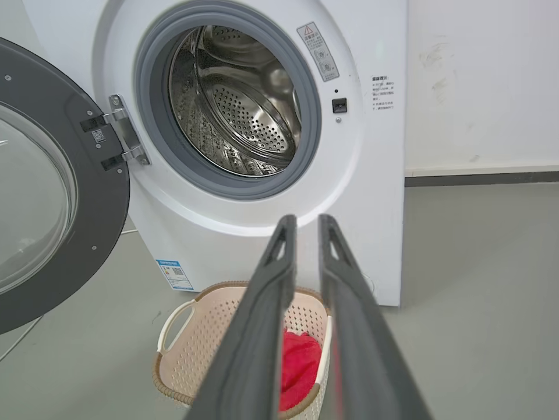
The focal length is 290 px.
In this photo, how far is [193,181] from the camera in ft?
2.039

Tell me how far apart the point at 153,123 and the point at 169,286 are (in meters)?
0.532

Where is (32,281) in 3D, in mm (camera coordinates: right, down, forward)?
(-425, 123, 516)

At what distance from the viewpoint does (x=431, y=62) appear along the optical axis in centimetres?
84.4

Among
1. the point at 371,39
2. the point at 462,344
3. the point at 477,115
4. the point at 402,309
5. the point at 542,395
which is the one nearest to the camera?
the point at 371,39

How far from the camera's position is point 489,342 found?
1.826 ft

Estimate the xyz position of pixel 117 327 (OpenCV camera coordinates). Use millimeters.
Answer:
(-445, 323, 822)

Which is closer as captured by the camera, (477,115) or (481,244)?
(481,244)

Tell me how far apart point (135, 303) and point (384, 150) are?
0.825m

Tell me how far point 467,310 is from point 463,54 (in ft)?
2.403

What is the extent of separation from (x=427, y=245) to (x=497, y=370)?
37.3cm

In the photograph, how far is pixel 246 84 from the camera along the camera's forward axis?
853 mm

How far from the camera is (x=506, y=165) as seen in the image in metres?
0.942

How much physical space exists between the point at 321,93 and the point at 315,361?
48.4 centimetres

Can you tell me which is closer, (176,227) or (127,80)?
(127,80)

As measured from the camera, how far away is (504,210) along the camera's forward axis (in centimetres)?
87.1

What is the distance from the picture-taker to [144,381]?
0.662 meters

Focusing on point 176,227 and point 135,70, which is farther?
point 176,227

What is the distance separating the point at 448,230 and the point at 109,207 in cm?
89.6

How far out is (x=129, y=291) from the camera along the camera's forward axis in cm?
93.9

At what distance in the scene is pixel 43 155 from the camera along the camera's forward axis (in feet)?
1.559

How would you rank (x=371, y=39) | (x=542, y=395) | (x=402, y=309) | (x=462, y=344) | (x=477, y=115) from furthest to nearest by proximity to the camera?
(x=477, y=115), (x=402, y=309), (x=462, y=344), (x=542, y=395), (x=371, y=39)

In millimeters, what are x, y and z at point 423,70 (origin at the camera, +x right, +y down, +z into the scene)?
(449, -439, 863)
